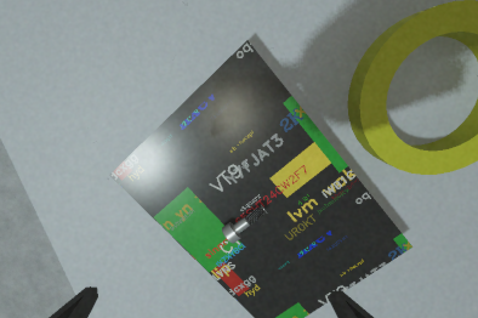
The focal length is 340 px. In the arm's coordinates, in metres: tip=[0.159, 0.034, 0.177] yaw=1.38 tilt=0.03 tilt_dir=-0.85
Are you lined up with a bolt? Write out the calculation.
Bolt: at (242, 223)
Spot straight below the gripper: (216, 179)
Error right in the image ≈ 0.019 m
Error up in the image ≈ -0.031 m
Image right, in the arm's axes = (cos(yaw), sin(yaw)) = (cos(1.38), sin(1.38)) = (0.190, 0.982)
Image up, in the arm's axes = (-sin(yaw), cos(yaw)) = (-0.982, 0.190)
Move = error right * image right + error up * image up = 0.019 * (0.190, 0.982) + (-0.031) * (-0.982, 0.190) = (0.034, 0.013) m
Target = tip + move = (0.159, 0.034) + (0.034, 0.013) = (0.193, 0.047) m
Distance to move = sqrt(0.034^2 + 0.013^2) = 0.036 m
Lined up (within 0.02 m)? 0.036 >= 0.02, so no
